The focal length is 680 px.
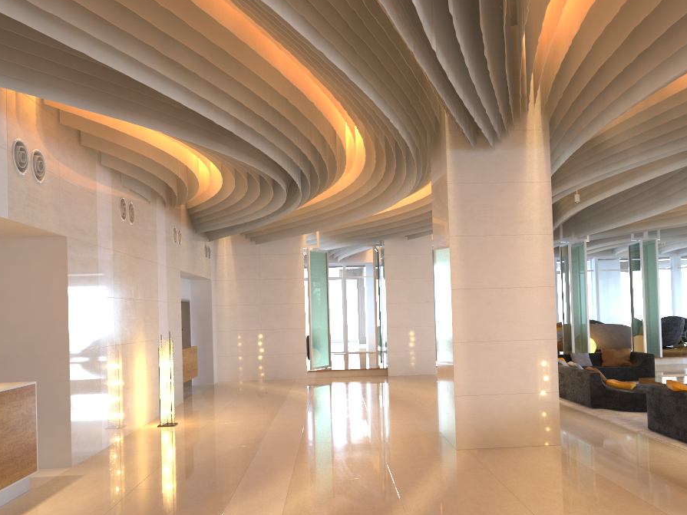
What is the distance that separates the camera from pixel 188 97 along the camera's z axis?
6.24 metres

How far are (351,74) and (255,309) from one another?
12.6m

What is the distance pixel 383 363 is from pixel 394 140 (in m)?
11.2

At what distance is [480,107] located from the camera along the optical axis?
23.4ft

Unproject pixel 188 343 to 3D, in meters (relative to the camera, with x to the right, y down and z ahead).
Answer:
(-3.77, 2.10, 16.75)

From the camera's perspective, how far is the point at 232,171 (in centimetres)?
1075

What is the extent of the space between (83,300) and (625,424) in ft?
23.4

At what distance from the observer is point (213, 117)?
665 centimetres

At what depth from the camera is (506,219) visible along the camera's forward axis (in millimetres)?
7999

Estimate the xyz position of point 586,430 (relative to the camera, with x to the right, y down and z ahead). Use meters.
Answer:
(3.17, 2.26, 8.61)

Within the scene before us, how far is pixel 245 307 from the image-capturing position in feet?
58.0

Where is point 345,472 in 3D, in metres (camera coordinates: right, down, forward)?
(0.02, 2.21, 6.88)

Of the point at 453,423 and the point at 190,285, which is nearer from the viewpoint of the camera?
the point at 453,423

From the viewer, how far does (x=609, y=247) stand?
2181 cm

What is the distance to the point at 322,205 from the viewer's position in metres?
14.0

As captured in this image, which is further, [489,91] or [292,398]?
[292,398]

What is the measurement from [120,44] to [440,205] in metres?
4.53

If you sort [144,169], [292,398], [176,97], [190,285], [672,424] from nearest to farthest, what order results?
[176,97], [672,424], [144,169], [292,398], [190,285]

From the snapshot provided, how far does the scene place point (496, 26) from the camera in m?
6.96

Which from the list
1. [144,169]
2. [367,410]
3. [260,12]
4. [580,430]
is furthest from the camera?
[367,410]

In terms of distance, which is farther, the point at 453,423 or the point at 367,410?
the point at 367,410

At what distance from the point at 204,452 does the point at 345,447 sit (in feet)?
5.60

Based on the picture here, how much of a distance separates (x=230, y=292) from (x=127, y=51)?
1280cm
